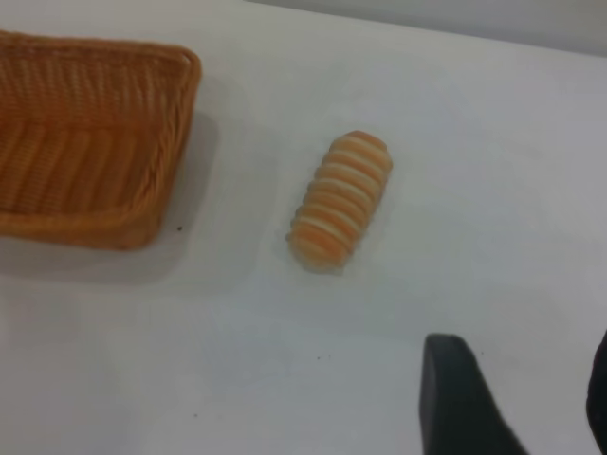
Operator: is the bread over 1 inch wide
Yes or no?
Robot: Yes
